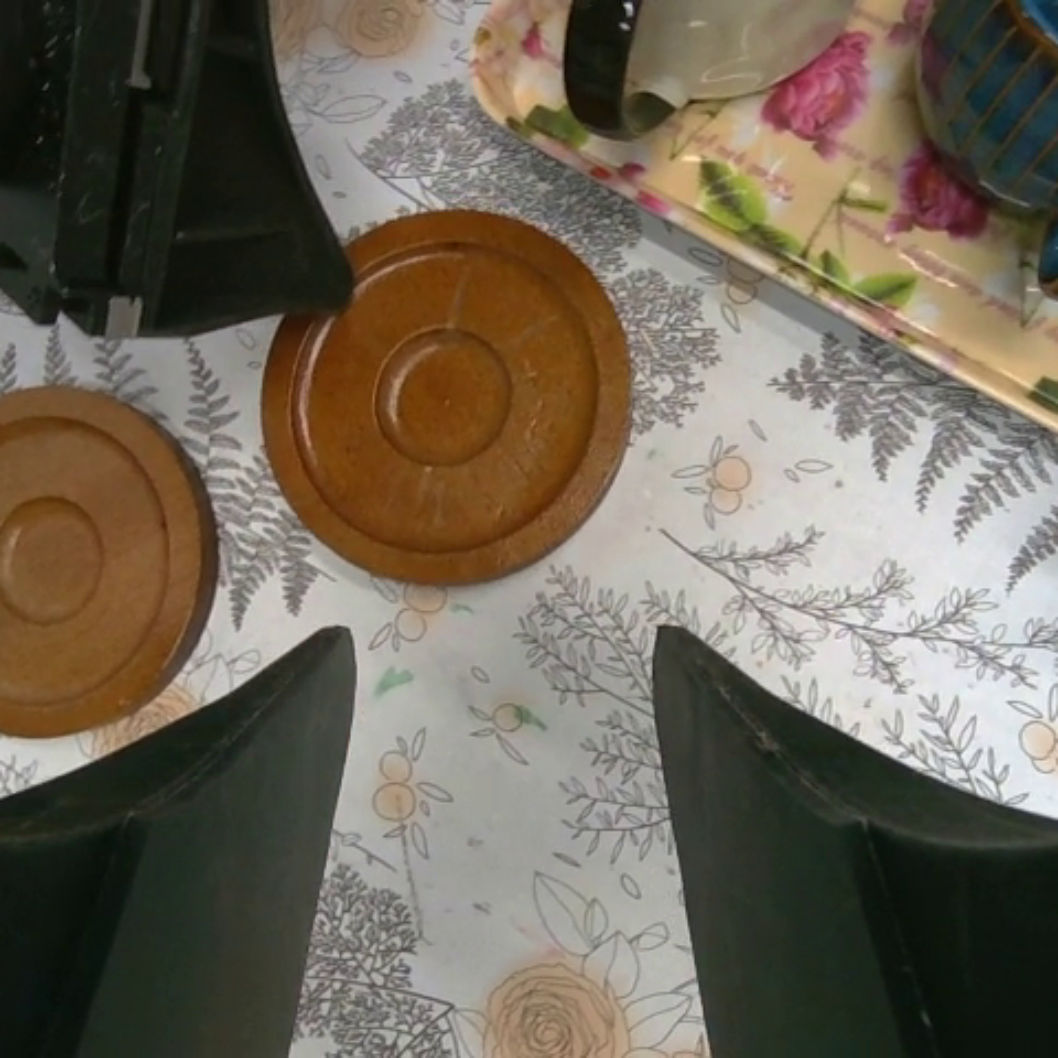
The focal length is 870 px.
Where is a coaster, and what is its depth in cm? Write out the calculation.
Position in the image: (448, 419)
Opposite edges: (327, 543), (576, 260)
Span in pixels = sqrt((576 - 327)**2 + (543 - 260)**2) = 377 px
Real span ~ 10.7 cm
Distance from the camera = focal length * real span / span in pixels = 870 * 10.7 / 377 = 24.7 cm
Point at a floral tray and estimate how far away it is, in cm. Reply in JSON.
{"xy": [810, 177], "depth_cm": 24.1}
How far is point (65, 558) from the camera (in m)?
0.27
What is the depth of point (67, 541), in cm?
27.1
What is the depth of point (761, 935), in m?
0.09
